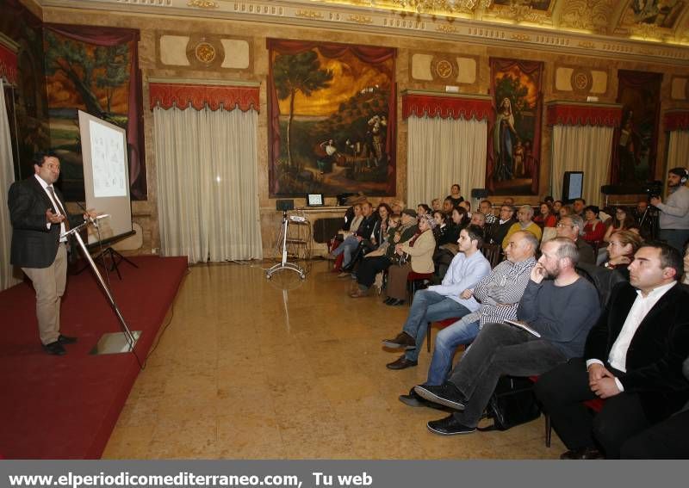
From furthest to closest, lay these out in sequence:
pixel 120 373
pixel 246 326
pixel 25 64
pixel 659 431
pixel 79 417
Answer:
pixel 25 64
pixel 246 326
pixel 120 373
pixel 79 417
pixel 659 431

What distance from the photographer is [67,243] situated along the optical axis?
4645mm

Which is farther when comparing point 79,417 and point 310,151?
point 310,151

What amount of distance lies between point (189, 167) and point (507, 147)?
7.77m

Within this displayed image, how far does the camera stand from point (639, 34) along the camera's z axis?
488 inches

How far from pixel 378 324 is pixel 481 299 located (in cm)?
204

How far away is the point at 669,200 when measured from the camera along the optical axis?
636cm

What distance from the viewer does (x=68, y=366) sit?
12.0 feet

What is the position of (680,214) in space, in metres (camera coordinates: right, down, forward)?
(4.59, -0.40, 6.26)

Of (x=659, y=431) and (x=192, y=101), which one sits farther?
(x=192, y=101)

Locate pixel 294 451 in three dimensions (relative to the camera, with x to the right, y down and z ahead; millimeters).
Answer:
(-315, 1322, 2920)

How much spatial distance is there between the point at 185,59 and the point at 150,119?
55.4 inches

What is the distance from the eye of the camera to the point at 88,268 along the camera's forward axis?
7559mm

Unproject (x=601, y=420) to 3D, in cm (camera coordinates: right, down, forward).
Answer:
(135, 93, 240)

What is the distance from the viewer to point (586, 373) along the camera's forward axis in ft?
8.89

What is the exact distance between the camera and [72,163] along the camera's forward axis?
886cm

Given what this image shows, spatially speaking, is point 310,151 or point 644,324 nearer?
point 644,324

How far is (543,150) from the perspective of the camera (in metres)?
12.0

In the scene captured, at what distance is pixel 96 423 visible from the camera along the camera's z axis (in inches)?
112

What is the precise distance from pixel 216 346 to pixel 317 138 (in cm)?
649

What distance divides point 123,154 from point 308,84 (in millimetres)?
4256

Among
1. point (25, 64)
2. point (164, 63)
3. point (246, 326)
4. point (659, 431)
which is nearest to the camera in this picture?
point (659, 431)

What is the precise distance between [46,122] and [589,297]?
934 centimetres
